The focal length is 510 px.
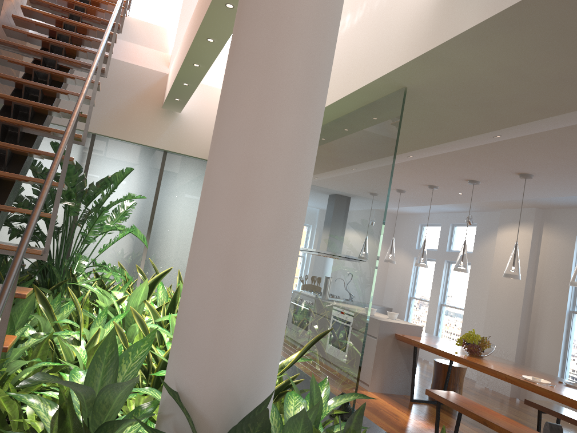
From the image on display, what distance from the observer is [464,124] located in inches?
114

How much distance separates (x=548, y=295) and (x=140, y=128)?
5758mm

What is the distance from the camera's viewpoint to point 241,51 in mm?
1479

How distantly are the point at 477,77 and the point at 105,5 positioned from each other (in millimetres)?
4106

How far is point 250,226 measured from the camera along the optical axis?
4.57ft

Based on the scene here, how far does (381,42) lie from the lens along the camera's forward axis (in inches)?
97.5

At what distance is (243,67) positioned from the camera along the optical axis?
4.78ft

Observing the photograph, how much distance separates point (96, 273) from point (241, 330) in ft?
11.3

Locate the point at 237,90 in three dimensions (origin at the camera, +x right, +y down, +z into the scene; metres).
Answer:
(-0.15, -0.36, 1.46)

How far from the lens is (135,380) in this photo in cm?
135

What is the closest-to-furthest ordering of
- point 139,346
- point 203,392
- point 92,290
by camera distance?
point 203,392
point 139,346
point 92,290

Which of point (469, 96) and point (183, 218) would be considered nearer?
point (469, 96)

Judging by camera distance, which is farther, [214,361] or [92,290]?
[92,290]

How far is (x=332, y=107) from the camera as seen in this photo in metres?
3.00

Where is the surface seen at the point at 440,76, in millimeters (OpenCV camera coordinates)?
(681, -630, 2280)

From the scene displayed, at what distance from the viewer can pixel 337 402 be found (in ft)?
7.07

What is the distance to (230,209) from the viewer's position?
55.3 inches

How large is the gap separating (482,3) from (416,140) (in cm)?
162

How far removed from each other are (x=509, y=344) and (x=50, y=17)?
22.8 feet

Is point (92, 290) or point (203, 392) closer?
point (203, 392)

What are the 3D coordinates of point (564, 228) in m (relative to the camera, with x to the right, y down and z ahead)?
(3.78, 0.16, 6.96)

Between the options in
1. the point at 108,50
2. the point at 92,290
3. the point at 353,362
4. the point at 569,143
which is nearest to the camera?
the point at 353,362

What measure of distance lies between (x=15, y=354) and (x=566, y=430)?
588 cm
